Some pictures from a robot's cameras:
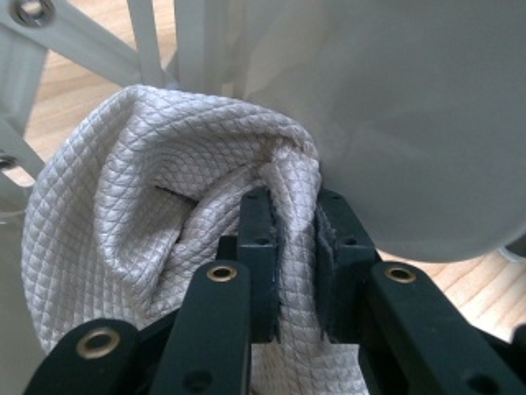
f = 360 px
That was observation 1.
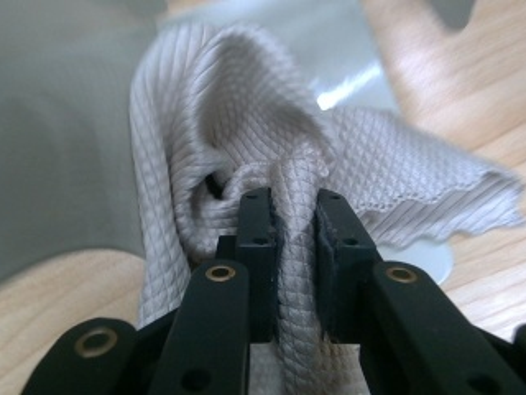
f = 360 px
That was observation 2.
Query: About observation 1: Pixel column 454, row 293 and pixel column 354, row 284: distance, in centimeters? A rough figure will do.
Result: 14cm.
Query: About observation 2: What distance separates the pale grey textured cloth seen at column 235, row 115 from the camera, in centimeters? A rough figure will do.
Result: 12cm.
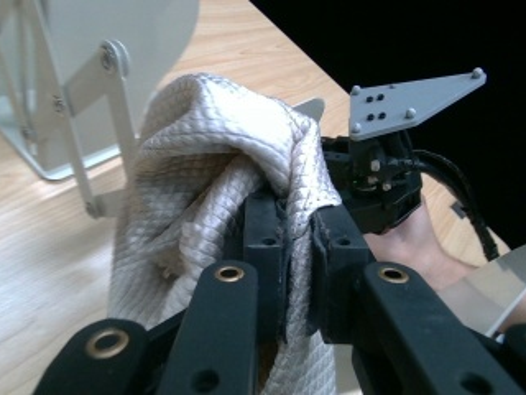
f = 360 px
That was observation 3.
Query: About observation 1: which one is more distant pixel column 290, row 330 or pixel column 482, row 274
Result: Pixel column 482, row 274.
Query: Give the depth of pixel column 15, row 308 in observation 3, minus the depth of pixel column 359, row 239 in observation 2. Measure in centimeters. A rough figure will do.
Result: 12cm.
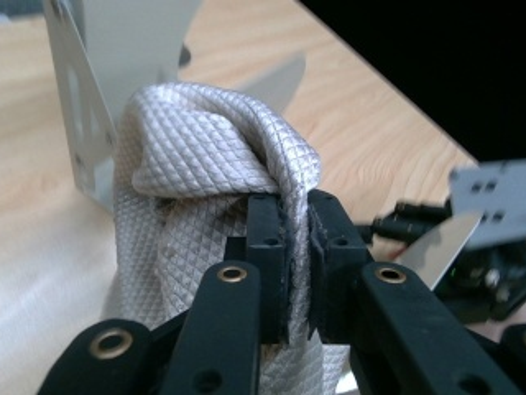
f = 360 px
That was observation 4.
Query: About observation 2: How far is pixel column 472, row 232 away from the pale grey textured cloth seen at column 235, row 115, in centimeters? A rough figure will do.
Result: 8cm.
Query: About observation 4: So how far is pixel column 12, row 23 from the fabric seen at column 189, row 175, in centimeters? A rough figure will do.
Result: 35cm.
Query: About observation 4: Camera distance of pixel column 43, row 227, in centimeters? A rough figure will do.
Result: 24cm.
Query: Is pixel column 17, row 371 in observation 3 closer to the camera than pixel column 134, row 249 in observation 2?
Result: No.
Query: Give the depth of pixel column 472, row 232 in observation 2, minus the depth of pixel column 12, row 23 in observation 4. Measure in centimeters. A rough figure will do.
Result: -22cm.
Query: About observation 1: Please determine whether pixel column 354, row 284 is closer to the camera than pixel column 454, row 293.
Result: Yes.
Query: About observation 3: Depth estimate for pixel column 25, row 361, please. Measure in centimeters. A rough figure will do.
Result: 19cm.
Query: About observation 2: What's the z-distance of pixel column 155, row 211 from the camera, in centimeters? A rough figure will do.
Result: 11cm.
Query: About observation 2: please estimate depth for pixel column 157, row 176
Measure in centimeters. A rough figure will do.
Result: 12cm.
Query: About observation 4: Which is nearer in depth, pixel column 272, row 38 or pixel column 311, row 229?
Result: Pixel column 311, row 229.
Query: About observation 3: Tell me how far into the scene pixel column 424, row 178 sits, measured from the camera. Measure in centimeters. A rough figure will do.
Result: 48cm.
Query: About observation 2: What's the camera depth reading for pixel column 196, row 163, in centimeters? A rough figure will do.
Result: 12cm.
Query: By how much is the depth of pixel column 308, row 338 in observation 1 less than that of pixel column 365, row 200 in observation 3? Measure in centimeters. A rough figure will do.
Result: 17cm.
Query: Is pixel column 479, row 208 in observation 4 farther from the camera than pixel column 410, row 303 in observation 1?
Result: Yes.
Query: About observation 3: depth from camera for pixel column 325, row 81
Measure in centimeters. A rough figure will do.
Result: 51cm.
